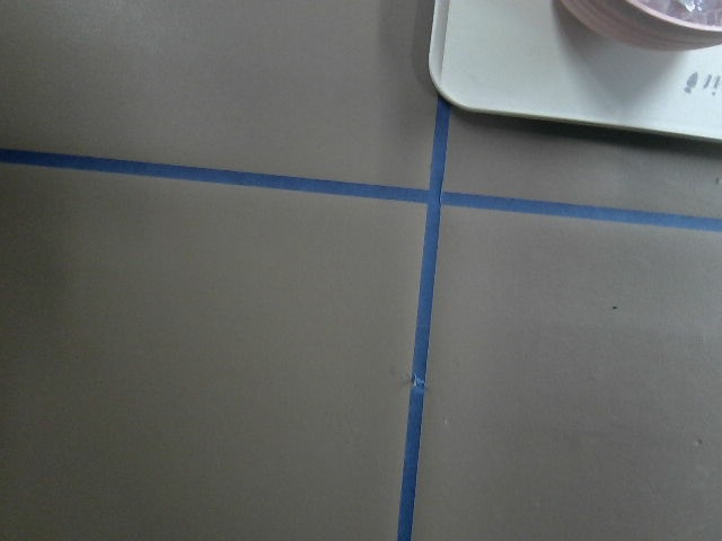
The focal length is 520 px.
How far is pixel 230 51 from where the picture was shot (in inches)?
14.79

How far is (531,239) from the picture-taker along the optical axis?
0.38 m

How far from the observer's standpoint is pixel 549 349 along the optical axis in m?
0.38

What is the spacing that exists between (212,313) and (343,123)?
0.541 ft

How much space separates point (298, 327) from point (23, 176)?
222 mm

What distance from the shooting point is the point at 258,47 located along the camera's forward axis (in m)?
0.38

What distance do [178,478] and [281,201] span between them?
20.9 cm

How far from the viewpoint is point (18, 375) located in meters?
0.37

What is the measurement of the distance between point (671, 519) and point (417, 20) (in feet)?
1.33

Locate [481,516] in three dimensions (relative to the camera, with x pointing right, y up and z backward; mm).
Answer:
(85, -174, -374)

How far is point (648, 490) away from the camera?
0.38 meters

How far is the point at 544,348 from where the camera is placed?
0.38 metres

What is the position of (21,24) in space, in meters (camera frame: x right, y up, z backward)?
(-0.243, 0.179, -0.372)

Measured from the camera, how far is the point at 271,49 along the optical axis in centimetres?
37.6

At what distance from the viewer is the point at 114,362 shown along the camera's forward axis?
1.212ft

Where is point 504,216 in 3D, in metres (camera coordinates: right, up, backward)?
(0.103, 0.041, -0.378)

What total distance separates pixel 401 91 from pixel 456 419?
239mm

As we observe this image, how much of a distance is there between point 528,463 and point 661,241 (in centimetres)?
18.8
